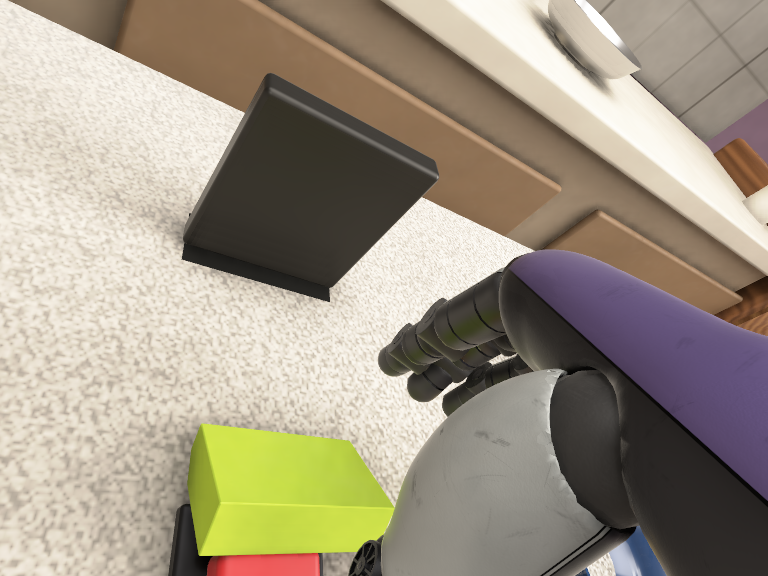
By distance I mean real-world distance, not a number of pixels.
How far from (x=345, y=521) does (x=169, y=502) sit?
0.112 m

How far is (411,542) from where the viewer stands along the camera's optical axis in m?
0.137

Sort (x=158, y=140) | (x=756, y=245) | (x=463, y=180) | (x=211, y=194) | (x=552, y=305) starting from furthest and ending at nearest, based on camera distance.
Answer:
(x=756, y=245) > (x=463, y=180) > (x=158, y=140) > (x=211, y=194) > (x=552, y=305)

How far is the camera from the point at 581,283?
156mm

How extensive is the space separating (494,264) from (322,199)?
0.403 meters

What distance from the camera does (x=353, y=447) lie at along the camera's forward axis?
383 millimetres

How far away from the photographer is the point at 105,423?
30.8cm

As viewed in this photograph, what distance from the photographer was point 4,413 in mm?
281

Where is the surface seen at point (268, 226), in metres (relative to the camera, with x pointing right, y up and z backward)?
(-0.097, 0.052, -0.407)

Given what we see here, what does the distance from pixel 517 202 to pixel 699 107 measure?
1053 millimetres

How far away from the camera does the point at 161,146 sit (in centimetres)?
46.0

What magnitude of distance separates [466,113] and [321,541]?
0.749 m

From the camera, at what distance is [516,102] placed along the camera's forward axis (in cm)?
85.2

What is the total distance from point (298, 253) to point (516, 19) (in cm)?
65.6

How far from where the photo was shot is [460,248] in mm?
693

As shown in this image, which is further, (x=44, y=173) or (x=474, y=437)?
(x=44, y=173)

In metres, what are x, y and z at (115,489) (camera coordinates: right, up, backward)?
(-0.162, -0.122, -0.293)

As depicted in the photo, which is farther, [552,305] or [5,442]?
[5,442]

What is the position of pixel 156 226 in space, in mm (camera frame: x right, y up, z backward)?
(-192, 52, -410)

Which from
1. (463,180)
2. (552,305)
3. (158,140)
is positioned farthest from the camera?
(463,180)

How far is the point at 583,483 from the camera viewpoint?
11.4 cm

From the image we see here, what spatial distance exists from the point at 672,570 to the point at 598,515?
25 mm

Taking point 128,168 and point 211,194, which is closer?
point 211,194
